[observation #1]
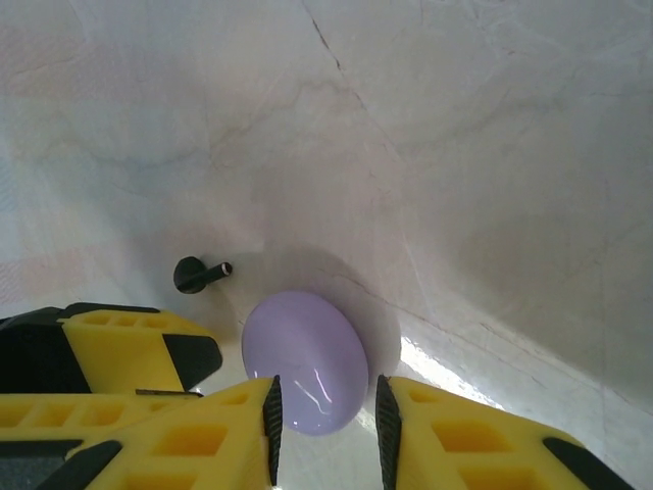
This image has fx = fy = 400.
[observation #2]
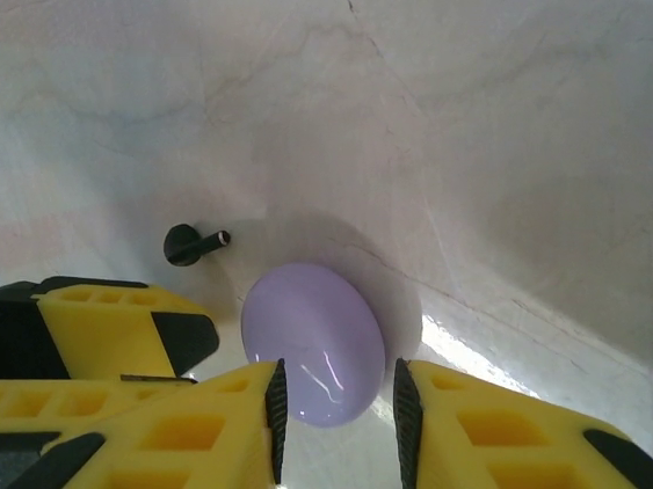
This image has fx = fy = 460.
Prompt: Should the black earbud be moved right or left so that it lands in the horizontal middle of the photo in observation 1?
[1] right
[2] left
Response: [1] right

